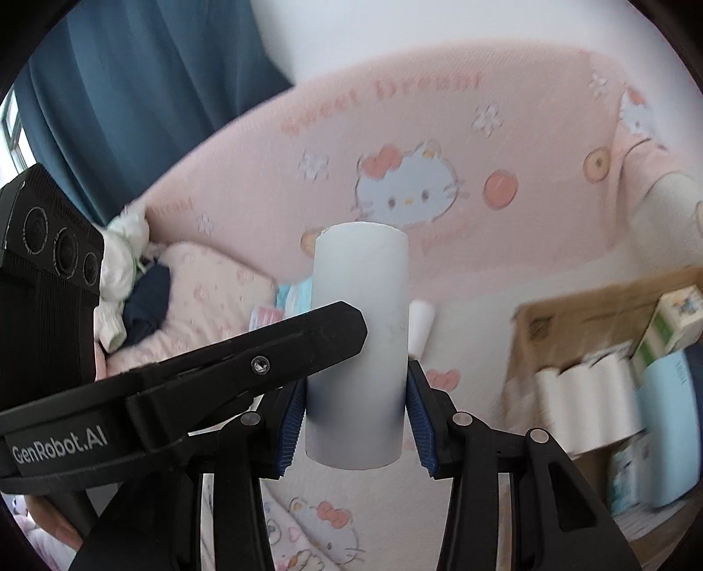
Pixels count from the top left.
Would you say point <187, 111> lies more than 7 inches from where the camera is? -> yes
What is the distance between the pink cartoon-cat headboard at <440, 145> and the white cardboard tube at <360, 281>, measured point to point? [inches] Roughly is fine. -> 15
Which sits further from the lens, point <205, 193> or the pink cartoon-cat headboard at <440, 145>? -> point <205, 193>
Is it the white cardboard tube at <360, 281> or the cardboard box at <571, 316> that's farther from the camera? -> cardboard box
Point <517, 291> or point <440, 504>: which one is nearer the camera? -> point <440, 504>
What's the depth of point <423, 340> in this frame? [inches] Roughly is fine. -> 16
